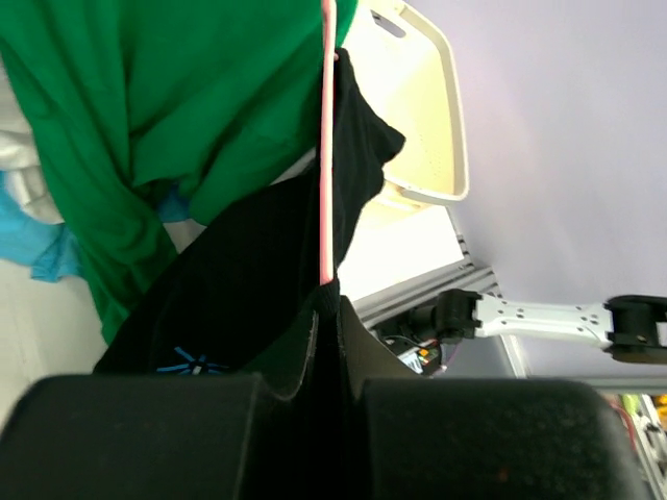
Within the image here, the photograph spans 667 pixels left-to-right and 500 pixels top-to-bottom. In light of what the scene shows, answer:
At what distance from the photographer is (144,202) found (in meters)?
0.462

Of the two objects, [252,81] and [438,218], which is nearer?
[252,81]

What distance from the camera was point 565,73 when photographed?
78.1 cm

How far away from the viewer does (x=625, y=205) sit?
750 millimetres

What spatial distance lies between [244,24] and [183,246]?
349 mm

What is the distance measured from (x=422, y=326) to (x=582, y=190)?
424 millimetres

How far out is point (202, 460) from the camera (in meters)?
0.036

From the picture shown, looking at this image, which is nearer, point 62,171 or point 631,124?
point 62,171

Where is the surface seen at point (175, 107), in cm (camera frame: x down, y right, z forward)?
(-13.3, -14.6, 36.9)

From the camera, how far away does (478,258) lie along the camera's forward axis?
100.7 centimetres

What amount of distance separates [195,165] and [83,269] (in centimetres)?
20.0

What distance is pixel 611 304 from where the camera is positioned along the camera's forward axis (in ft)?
2.035

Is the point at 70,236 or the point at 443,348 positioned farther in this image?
the point at 443,348

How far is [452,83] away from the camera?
763mm

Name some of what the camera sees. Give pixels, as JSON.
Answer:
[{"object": "black cloth", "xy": [250, 272]}, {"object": "pink hanger", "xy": [327, 156]}]

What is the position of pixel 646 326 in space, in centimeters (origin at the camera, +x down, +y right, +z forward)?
(10.7, 45.7, 58.9)

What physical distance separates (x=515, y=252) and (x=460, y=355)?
277 millimetres

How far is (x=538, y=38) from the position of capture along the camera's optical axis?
805 millimetres
